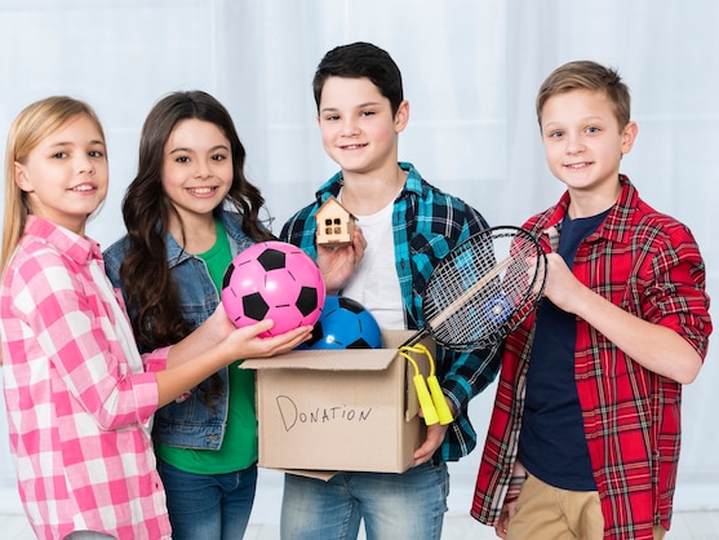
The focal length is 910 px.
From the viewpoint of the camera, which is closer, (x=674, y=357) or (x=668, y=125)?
(x=674, y=357)

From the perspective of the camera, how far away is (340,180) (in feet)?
6.73

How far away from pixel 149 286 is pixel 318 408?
465mm

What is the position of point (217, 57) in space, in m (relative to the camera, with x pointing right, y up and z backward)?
(-0.53, 0.79, -3.40)

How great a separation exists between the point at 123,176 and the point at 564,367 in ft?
7.30

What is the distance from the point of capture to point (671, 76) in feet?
11.0

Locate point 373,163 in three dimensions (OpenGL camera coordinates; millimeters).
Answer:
(30, 225, -1934)

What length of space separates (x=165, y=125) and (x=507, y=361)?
86cm

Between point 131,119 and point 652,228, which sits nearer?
point 652,228

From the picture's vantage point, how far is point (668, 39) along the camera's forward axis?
3.33 meters

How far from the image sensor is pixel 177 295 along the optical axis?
188 centimetres

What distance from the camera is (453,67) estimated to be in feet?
11.0

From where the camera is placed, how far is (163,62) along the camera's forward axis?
11.2ft

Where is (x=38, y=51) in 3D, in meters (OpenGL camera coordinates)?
(-1.22, 0.83, -3.46)

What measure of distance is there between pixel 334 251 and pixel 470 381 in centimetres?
39

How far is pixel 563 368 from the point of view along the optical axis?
1.79 metres

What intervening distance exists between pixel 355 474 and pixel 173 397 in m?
0.45

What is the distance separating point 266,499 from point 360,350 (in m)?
2.08

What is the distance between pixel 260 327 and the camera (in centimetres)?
163

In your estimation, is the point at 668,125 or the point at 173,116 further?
the point at 668,125

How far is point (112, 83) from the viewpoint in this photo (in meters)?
3.46
